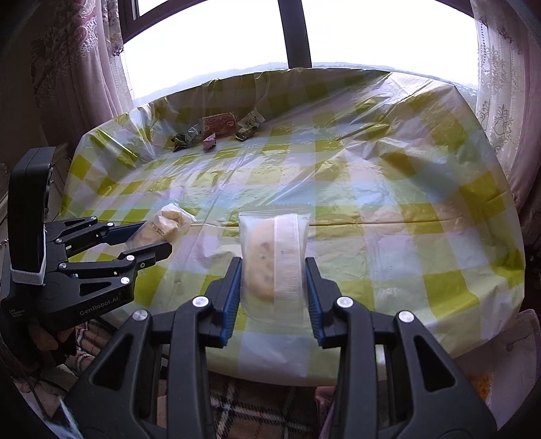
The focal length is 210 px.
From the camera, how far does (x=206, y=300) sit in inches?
3.17

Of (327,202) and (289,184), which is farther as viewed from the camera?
(289,184)

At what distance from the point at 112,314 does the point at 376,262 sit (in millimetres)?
309

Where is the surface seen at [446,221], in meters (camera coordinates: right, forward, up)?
(0.225, 0.201, -0.013)

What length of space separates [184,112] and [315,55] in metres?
0.49

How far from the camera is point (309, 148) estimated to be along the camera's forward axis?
40.1 cm

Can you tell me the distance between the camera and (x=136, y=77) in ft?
2.05

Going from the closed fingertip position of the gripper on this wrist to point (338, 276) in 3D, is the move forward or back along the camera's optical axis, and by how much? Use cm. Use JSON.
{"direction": "forward", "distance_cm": 5.4}

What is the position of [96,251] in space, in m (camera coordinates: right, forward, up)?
(-0.312, 0.263, -0.069)

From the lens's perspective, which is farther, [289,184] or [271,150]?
[271,150]

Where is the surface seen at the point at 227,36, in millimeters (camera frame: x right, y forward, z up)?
(-170, 549, 650)

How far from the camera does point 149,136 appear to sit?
0.55 metres

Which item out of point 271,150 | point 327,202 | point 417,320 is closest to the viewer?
point 417,320

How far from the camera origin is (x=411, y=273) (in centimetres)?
16.6

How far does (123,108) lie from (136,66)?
0.742ft

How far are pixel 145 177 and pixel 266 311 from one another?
48.3cm

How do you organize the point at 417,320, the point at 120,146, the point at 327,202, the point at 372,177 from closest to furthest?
the point at 417,320, the point at 327,202, the point at 372,177, the point at 120,146

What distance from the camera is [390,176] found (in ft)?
0.94

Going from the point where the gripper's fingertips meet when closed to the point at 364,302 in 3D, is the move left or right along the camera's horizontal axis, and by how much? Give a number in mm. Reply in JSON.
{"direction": "right", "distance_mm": 78}

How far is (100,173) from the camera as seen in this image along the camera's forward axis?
42.3 centimetres

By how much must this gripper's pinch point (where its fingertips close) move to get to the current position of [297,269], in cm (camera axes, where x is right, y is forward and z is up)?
(1.2, -1.9, 0.5)

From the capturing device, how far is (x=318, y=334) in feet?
0.24

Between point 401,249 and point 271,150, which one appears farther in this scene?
point 271,150

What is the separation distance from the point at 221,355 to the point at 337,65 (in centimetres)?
80.5

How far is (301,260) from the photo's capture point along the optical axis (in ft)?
0.38

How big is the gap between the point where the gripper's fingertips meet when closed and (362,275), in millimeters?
99

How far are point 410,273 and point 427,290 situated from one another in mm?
27
